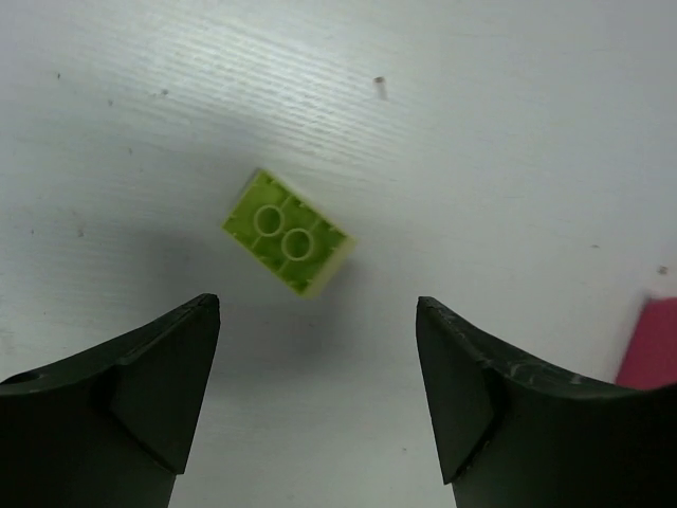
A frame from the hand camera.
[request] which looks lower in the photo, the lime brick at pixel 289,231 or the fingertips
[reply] the fingertips
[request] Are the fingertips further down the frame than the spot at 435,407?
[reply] no
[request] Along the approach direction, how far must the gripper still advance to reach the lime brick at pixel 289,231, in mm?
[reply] around 33 mm
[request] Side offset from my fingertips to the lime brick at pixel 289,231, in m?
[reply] left 0.011 m
